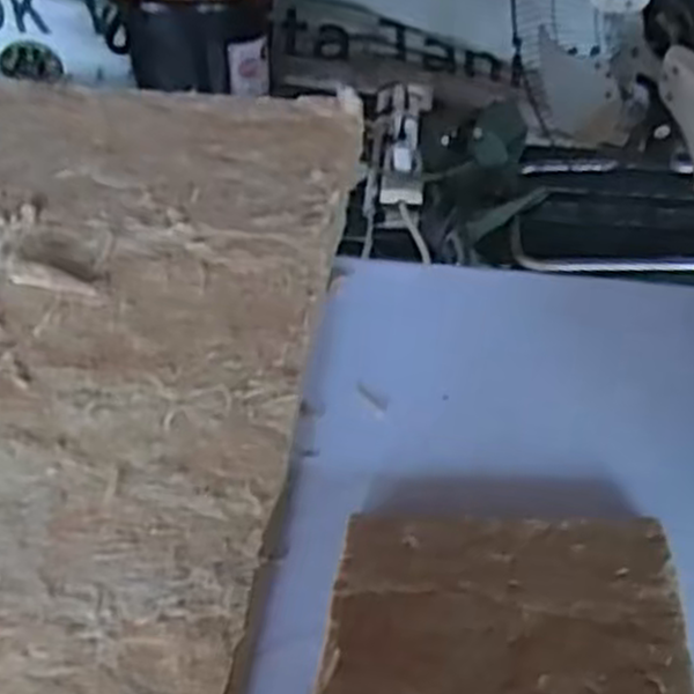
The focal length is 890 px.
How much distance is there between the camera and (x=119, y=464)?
628mm

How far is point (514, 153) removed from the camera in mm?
1393

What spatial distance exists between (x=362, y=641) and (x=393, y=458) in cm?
17.2

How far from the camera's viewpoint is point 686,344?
66.4cm

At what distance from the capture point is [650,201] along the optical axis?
1349 millimetres

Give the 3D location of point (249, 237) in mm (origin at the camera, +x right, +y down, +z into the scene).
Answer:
(-70, -79, 738)

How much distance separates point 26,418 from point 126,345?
0.084 meters

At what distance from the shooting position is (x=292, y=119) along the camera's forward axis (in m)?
0.835

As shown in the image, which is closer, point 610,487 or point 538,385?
point 610,487

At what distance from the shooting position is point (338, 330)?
26.87 inches

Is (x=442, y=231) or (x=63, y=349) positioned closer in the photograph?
(x=63, y=349)

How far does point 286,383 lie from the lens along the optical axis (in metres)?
0.655

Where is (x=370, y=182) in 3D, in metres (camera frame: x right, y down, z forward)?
(0.045, -0.238, 1.412)

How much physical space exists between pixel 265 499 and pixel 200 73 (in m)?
1.008

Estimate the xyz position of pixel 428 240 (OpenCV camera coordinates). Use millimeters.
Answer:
(122, -145, 1303)

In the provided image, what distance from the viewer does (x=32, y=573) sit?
0.592 m

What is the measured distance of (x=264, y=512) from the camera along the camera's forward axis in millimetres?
597

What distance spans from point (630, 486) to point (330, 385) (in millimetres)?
228

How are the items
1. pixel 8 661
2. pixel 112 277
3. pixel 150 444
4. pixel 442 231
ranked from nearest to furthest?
pixel 8 661
pixel 150 444
pixel 112 277
pixel 442 231

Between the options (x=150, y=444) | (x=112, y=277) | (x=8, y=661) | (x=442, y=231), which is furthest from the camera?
(x=442, y=231)

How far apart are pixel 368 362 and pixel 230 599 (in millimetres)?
204

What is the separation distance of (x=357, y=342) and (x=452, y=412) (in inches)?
3.45

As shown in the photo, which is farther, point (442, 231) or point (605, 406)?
point (442, 231)
